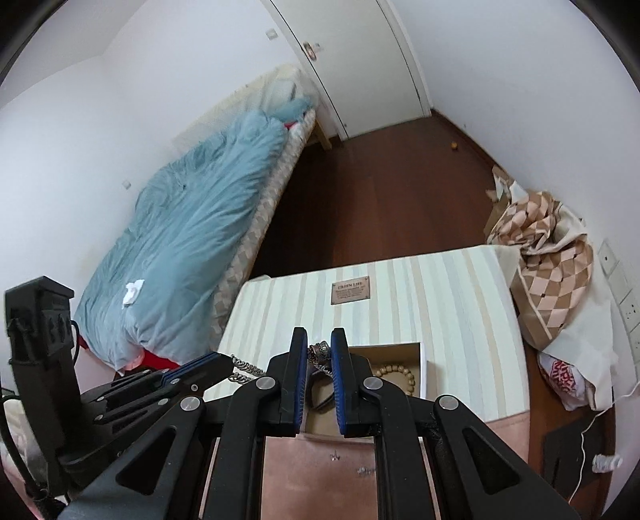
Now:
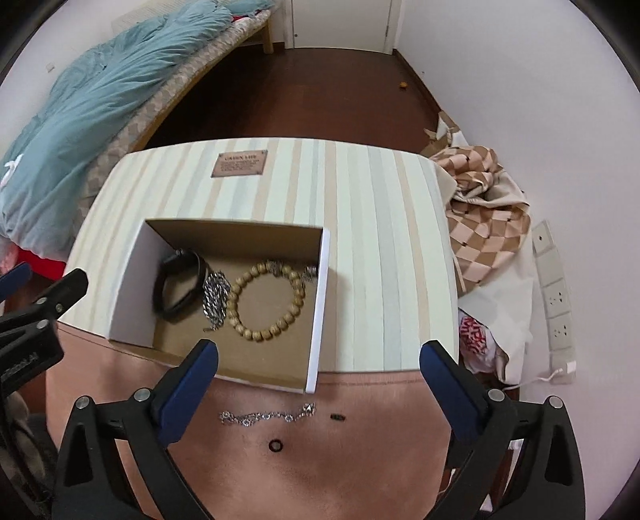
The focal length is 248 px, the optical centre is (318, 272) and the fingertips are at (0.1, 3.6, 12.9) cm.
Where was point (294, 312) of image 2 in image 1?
[408, 396]
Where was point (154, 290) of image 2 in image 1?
[306, 394]
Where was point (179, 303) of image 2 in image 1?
[326, 401]
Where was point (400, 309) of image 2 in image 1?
[481, 381]
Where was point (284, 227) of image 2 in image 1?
[395, 345]
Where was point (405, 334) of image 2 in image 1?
[485, 398]
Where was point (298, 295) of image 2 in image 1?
[410, 384]
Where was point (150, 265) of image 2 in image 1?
[303, 377]
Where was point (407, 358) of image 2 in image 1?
[488, 413]
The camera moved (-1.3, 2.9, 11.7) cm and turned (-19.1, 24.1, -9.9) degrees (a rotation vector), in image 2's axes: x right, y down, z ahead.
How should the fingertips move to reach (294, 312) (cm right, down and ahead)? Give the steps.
Same point in image 1: (408, 396)
Lens distortion: too large to triangulate
Depth ≈ 22.7 cm
Right of the camera = (x - centre x) × depth / focal length = (294 - 318) × 22.7 / 248 = -2.2 cm
Down from the camera = (y - centre y) × depth / focal length = (312 - 272) × 22.7 / 248 = 3.7 cm
Offset = (right, down, depth) - fingertips = (-2.2, 3.7, 22.7) - (0.1, 3.6, 12.9) = (-2.3, 0.1, 9.8) cm
Between the fingers? no
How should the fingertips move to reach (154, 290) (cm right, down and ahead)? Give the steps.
Same point in image 1: (306, 394)
Lens distortion: too large to triangulate
Depth ≈ 21.6 cm
Right of the camera ≈ -17.0 cm
Down from the camera ≈ 1.9 cm
Offset = (right, down, depth) - fingertips = (-17.0, 1.9, 21.6) - (0.1, 3.6, 12.9) = (-17.1, -1.7, 8.7) cm
Between the fingers? no
